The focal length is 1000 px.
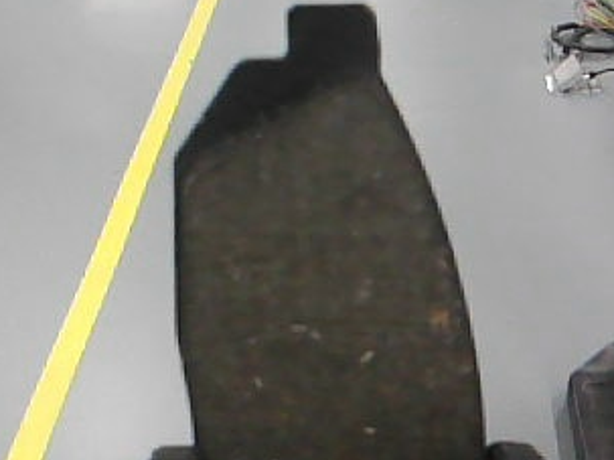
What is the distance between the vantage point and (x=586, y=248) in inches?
70.77

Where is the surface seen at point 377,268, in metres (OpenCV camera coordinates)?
(0.009, 0.005, 0.122)

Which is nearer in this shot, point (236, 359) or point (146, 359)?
point (236, 359)

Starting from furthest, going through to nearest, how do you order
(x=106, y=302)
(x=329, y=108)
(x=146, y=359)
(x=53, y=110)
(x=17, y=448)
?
(x=53, y=110) → (x=106, y=302) → (x=146, y=359) → (x=17, y=448) → (x=329, y=108)

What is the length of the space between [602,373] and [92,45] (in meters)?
1.720

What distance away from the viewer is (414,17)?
2679 millimetres

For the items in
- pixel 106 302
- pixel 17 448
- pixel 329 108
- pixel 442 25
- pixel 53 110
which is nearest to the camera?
pixel 329 108

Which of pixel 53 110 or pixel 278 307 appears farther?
pixel 53 110

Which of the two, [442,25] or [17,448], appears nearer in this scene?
[17,448]

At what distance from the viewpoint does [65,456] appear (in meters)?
1.485

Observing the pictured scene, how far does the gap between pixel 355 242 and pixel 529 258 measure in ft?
5.629

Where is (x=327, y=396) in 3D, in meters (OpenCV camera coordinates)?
(0.003, 0.021, 0.123)

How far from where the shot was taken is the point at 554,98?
2.263 metres

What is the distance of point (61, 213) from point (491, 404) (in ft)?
3.188

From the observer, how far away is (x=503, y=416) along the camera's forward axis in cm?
148.1

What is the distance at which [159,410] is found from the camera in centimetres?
154.3

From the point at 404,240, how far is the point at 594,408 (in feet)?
4.465

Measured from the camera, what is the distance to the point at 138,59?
2.578 meters

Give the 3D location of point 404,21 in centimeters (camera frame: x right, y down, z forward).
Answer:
(25.7, -54.8, 266.0)

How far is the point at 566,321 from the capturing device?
64.78 inches

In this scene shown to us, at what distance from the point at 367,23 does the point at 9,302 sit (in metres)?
1.757

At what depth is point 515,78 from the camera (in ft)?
7.709

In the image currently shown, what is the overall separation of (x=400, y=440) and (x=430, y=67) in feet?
7.753
